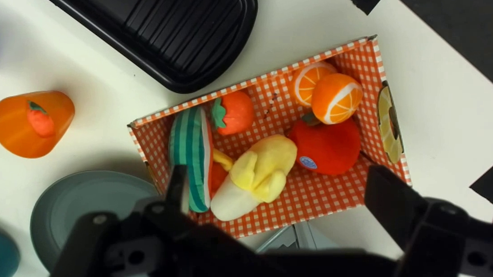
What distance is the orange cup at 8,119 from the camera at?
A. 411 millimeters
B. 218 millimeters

A

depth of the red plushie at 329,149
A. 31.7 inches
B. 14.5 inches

B

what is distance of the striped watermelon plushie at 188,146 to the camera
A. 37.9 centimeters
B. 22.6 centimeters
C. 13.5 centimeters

A

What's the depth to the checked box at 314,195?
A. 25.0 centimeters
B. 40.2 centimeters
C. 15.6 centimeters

B

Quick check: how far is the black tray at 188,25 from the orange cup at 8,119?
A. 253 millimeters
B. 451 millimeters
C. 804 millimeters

A

